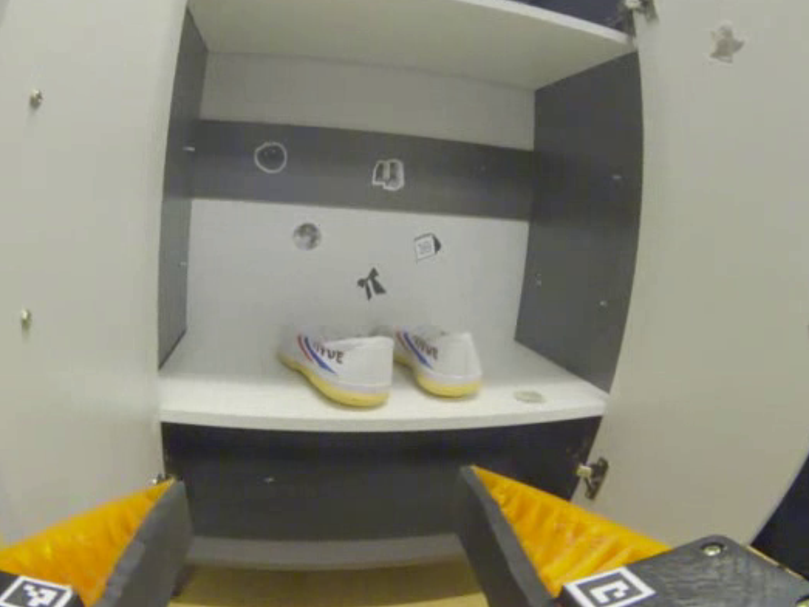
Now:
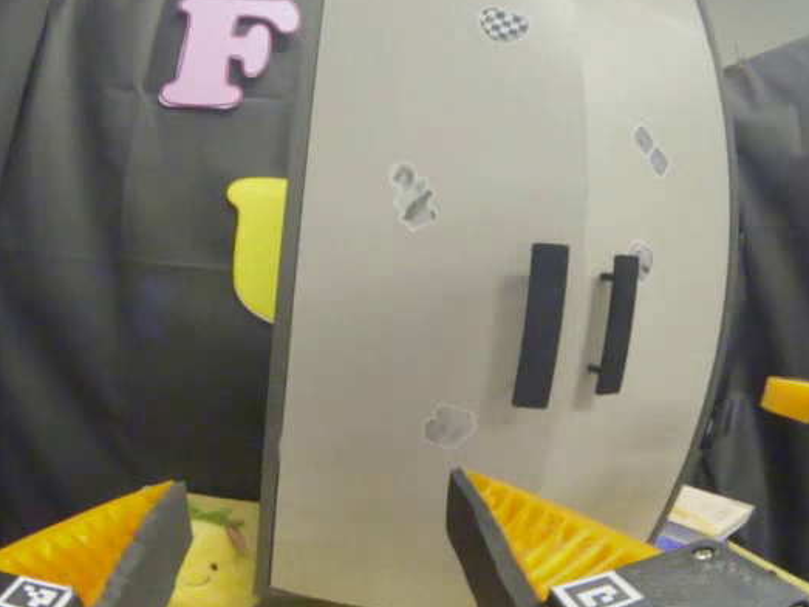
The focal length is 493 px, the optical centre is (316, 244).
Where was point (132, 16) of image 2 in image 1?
out of view
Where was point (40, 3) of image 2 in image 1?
out of view
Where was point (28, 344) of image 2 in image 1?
out of view
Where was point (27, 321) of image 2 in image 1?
out of view
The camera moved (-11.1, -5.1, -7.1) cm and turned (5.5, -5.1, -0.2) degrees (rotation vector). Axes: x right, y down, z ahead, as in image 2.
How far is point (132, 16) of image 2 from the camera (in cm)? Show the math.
Same point in image 1: out of view, so can't triangulate
Depth by eye ≈ 109.0 cm
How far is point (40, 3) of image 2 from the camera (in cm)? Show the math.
Same point in image 1: out of view, so can't triangulate
Depth by eye ≈ 103.0 cm
